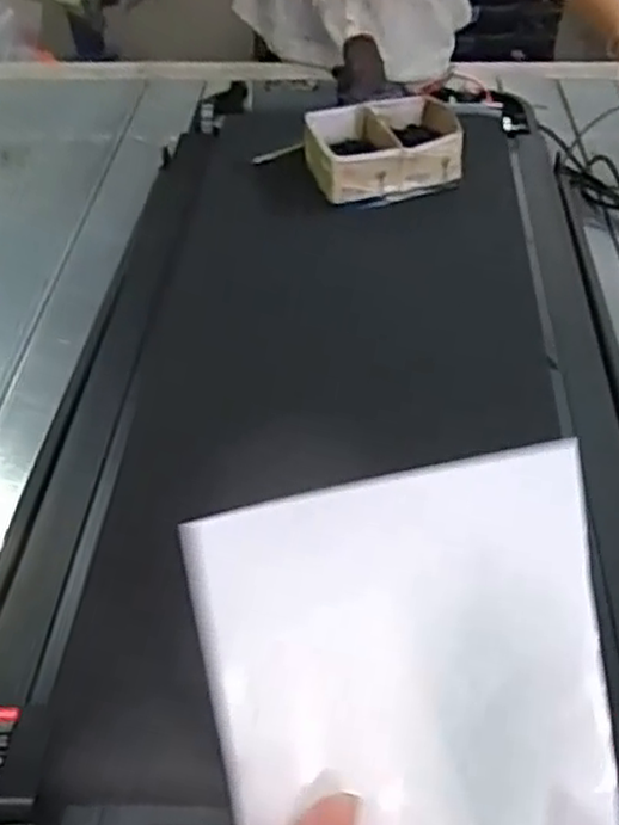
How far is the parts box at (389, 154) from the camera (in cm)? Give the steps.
Endpoints: (305, 161), (463, 137)
Physical span ≈ 19.6 cm
Span in pixels = √((463 − 305)² + (161 − 137)²) = 160 px
Focal length ≈ 850 px
Distance from the camera = focal length × physical span / span in pixels = 850 × 19.6 / 160 = 104.1 cm
